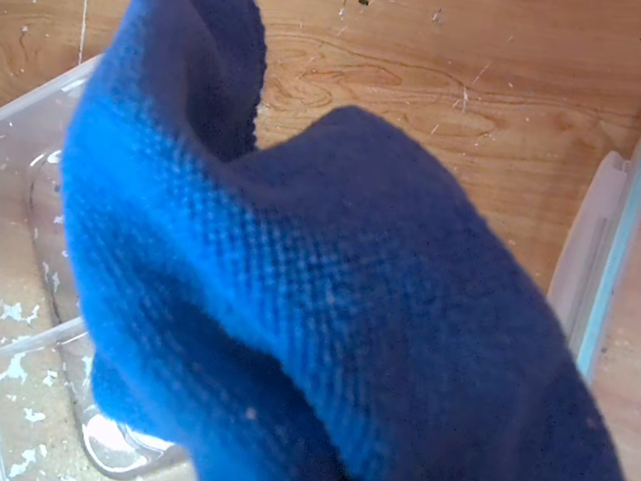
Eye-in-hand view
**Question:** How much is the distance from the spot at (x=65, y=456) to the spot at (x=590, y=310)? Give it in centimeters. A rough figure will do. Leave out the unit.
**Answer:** 29

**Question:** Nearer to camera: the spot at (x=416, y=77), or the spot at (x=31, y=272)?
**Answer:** spot at (x=416, y=77)

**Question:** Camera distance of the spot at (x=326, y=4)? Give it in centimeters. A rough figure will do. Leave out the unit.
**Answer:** 30

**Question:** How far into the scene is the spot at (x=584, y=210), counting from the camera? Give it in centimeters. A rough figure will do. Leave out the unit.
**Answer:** 25

